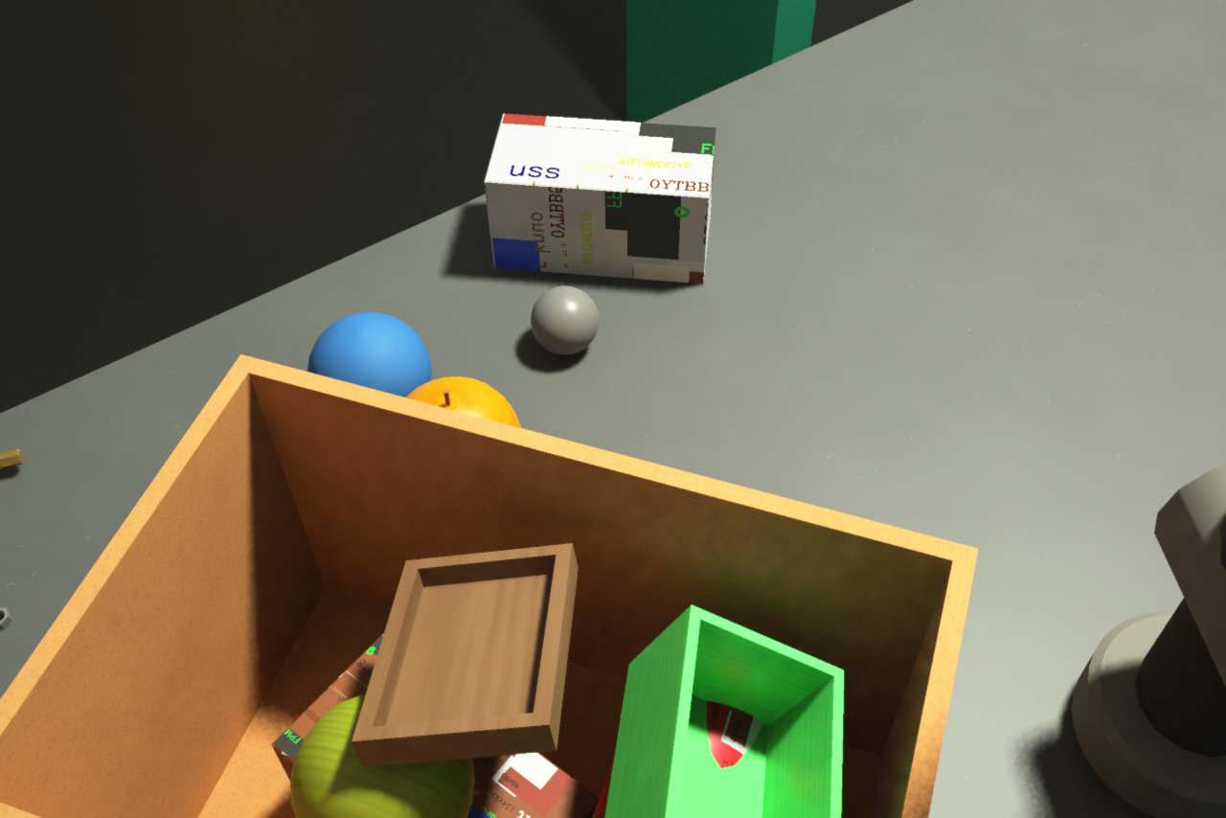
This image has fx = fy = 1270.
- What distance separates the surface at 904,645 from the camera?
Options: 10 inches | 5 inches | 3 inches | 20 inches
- 20 inches
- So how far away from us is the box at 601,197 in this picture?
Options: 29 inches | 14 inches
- 29 inches
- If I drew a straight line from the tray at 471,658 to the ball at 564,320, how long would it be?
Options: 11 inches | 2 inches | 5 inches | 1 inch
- 11 inches
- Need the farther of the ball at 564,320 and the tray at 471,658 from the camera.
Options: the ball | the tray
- the ball
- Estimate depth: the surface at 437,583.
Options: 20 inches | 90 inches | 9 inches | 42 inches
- 20 inches
